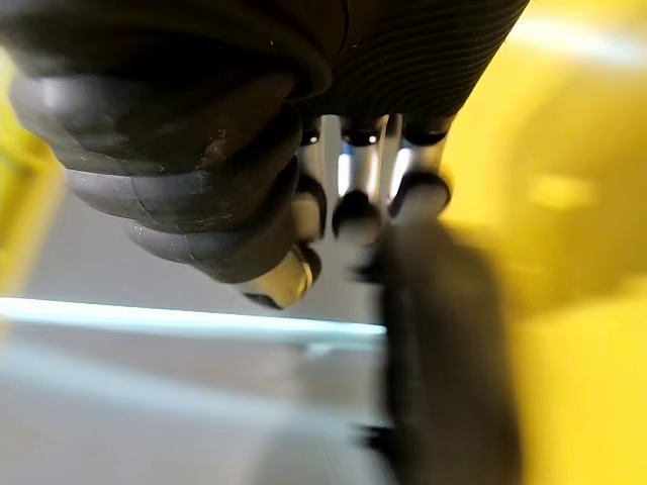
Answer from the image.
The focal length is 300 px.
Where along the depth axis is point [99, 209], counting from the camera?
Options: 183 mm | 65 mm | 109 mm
65 mm
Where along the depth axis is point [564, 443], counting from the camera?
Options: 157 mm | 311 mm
157 mm
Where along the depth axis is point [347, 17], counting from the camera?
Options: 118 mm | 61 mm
61 mm
